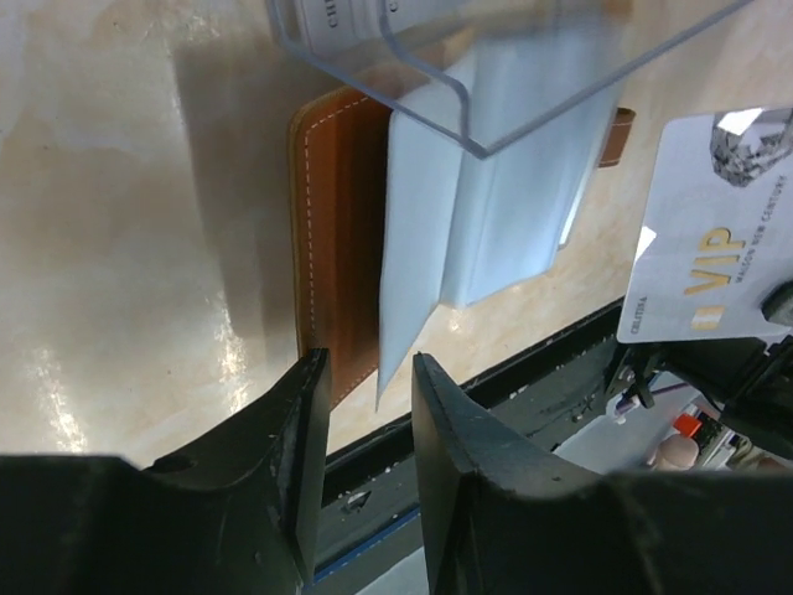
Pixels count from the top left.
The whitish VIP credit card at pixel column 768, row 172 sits 0.115m from the gripper's fingertips.
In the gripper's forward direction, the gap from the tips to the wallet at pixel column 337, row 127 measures 0.020m.
